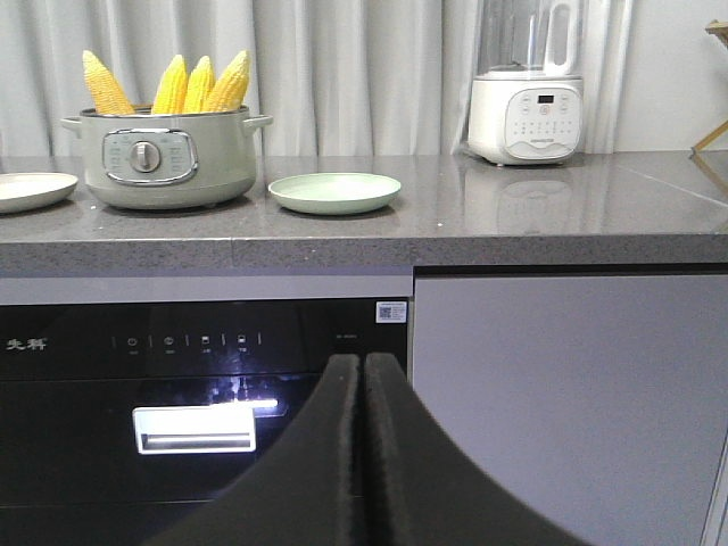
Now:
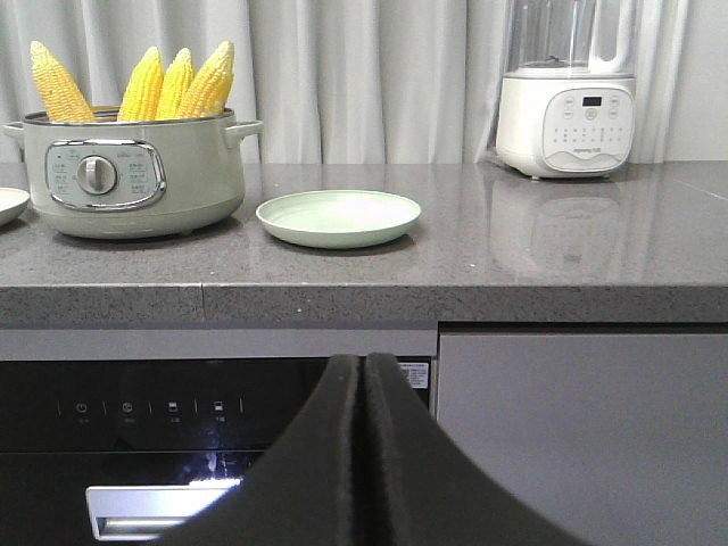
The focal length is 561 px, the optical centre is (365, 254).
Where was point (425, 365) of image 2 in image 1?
[404, 304]
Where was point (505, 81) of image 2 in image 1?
[475, 83]
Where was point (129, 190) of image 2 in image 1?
[169, 169]
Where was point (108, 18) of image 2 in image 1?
[130, 30]
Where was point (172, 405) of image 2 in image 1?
[204, 338]
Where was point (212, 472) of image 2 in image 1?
[235, 394]
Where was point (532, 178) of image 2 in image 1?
[498, 165]
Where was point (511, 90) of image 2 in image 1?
[479, 90]
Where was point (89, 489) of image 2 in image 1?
[135, 410]
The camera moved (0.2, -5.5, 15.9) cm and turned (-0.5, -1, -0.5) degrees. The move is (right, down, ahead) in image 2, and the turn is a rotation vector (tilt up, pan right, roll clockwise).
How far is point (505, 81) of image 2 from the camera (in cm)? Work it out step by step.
Same point in image 1: (475, 83)
Lens distortion: small
Corrected for the turn = (475, 83) rotated by (0.5, 1, 0.5) degrees = (487, 78)
Shift in x = 487 − 505 = -18 px
Pixels from centre = 487 − 365 = 122 px
Depth = (focal length × move right − pixels from centre × move ahead) ÷ shift = (561 × 0.2 − 122 × 15.9) ÷ (-18) = (112.2 − 1939.8) ÷ (-18) = -1827.6 ÷ (-18) = 101.5 cm
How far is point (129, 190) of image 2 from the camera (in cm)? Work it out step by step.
Same point in image 1: (169, 169)
Lens distortion: small
Corrected for the turn = (169, 169) rotated by (0.5, 1, 0.5) degrees = (180, 163)
Shift in x = 180 − 129 = 51 px
Pixels from centre = 180 − 365 = -185 px
Depth = (focal length × move right − pixels from centre × move ahead) ÷ shift = (561 × 0.2 − (-185) × 15.9) ÷ 51 = (112.2 − (-2941.5)) ÷ 51 = 3053.7 ÷ 51 = 59.9 cm
